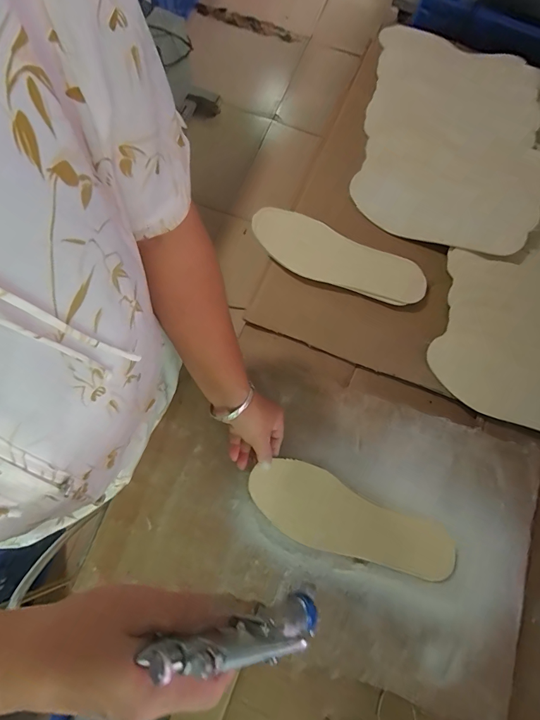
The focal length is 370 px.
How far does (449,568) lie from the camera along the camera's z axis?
48.1 cm

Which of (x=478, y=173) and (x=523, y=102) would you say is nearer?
(x=478, y=173)

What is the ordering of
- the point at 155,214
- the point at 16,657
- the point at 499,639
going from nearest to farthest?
the point at 16,657
the point at 155,214
the point at 499,639

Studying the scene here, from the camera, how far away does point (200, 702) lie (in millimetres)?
219

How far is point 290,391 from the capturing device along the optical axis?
0.559 metres

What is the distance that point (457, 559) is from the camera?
0.483 m

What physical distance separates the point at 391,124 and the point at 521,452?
1.981 ft

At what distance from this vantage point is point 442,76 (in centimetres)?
69.2

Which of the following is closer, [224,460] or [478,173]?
[224,460]

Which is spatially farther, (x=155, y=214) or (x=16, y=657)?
(x=155, y=214)

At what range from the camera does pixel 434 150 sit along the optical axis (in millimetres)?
629

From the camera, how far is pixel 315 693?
46.9cm

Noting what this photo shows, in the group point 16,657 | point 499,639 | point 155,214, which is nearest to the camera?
point 16,657

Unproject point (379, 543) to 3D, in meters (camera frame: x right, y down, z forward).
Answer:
(0.146, 0.244, 0.494)

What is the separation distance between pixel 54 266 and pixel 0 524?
0.163 meters

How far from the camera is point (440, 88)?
27.37 inches

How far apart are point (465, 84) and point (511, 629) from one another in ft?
2.791

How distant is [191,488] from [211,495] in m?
0.030

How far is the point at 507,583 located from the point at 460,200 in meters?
0.560

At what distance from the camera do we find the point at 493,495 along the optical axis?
20.10 inches

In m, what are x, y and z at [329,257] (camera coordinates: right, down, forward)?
(0.096, -0.166, 0.599)

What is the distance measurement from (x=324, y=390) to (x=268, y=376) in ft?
0.285

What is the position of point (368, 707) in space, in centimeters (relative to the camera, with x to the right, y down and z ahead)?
(12.3, 43.0, 46.0)
